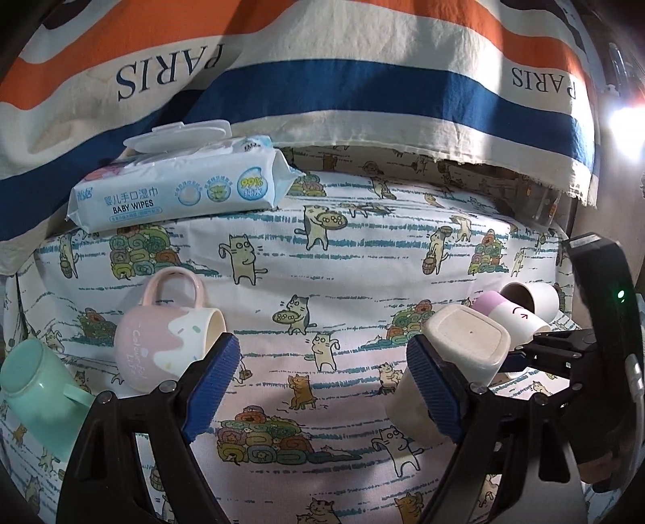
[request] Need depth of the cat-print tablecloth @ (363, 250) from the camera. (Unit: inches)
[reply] approx. 9.1 in
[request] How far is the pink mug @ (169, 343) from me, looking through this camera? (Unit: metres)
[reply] approx. 0.153 m
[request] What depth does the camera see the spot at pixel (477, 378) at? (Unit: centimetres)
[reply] approx. 12.2 cm
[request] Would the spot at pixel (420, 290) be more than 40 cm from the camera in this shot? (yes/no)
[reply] no
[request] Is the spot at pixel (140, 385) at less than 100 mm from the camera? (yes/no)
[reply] no
